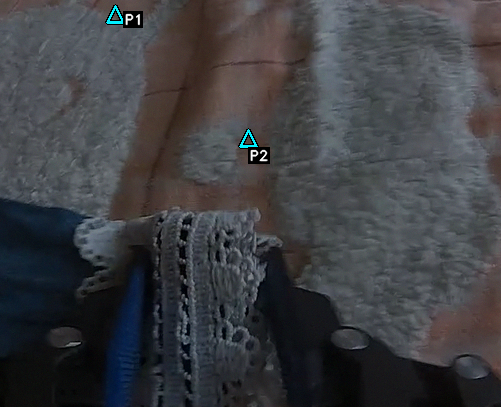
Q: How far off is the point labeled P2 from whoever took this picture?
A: 141 mm
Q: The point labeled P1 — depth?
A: 213 mm
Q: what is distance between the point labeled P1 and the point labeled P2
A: 137 mm
